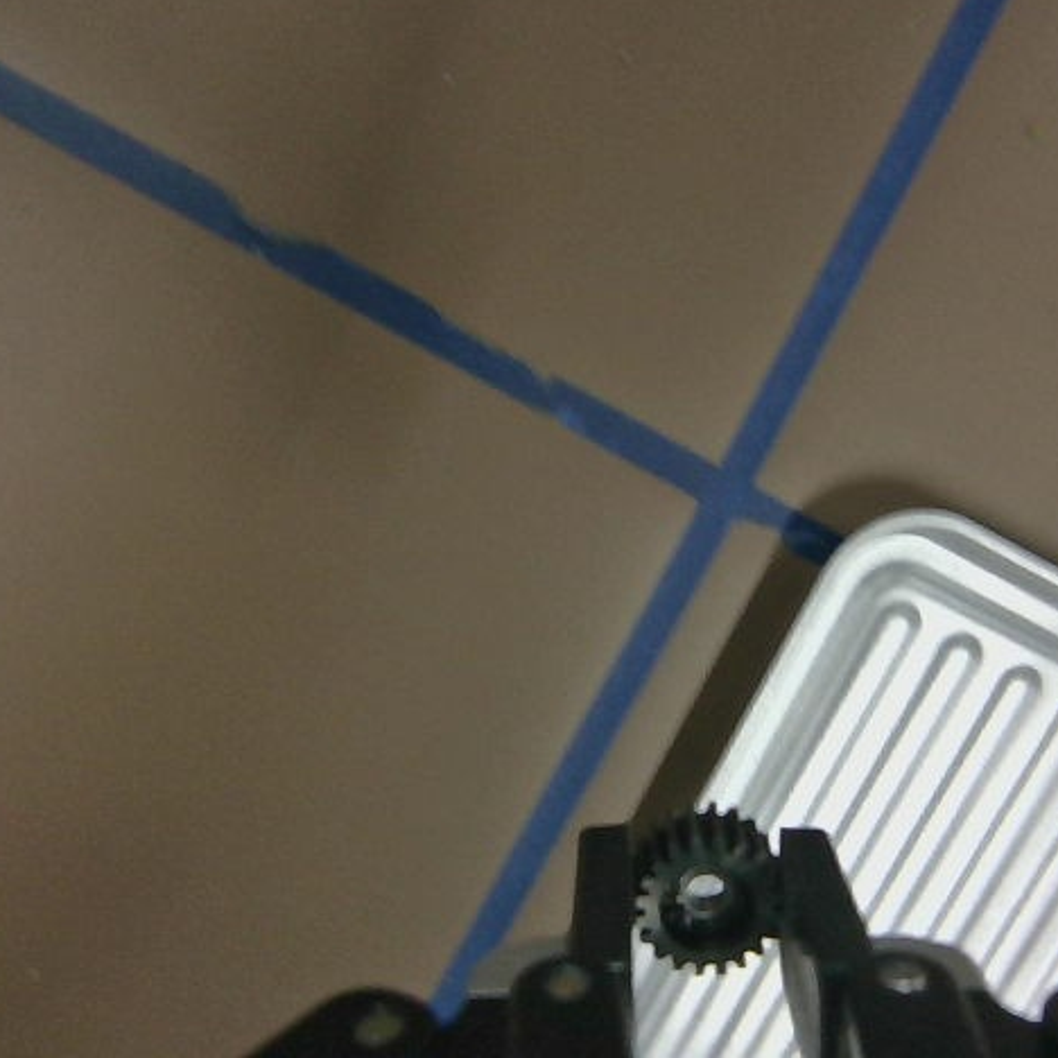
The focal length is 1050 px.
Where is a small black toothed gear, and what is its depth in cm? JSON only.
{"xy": [704, 866], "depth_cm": 15.9}
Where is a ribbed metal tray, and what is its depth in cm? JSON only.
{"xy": [1056, 792], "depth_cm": 28.8}
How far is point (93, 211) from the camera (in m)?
0.23
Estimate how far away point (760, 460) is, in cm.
26.3
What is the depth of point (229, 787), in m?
0.26
